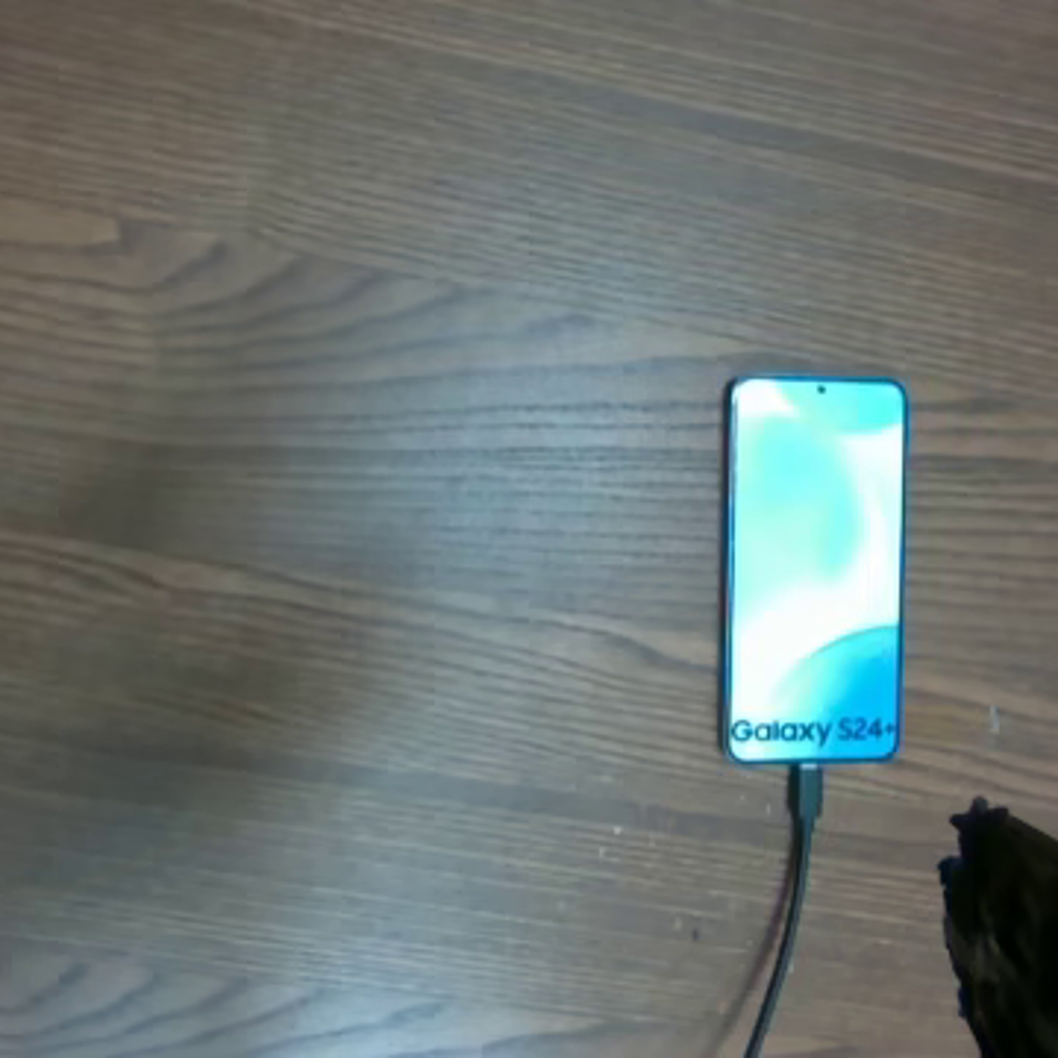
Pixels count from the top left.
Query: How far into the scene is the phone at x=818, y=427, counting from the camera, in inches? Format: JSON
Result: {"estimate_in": 15.2}
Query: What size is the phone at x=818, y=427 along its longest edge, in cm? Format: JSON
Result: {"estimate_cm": 15.6}
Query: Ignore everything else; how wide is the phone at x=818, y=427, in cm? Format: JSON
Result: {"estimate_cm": 7.5}
